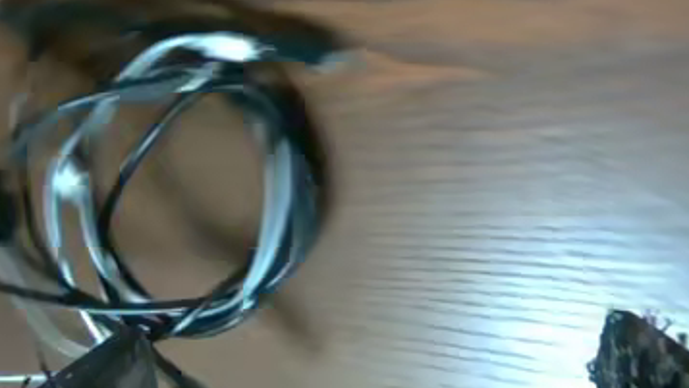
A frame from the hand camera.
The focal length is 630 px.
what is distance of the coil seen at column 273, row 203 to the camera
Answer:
0.229 meters
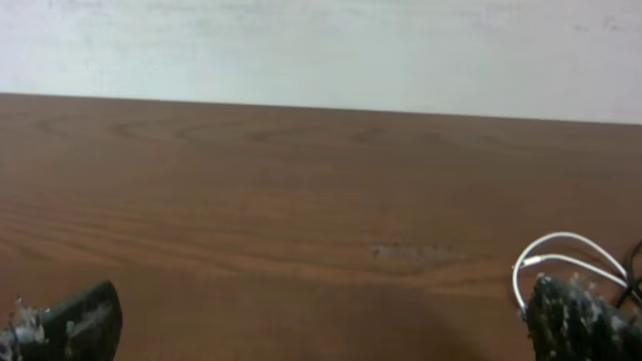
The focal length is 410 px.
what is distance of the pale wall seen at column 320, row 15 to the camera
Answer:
0.542 meters
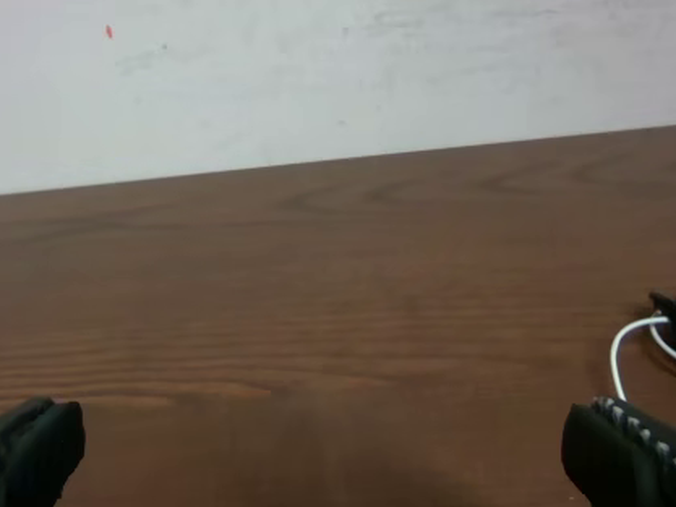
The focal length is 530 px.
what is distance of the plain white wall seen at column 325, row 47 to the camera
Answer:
0.518 meters
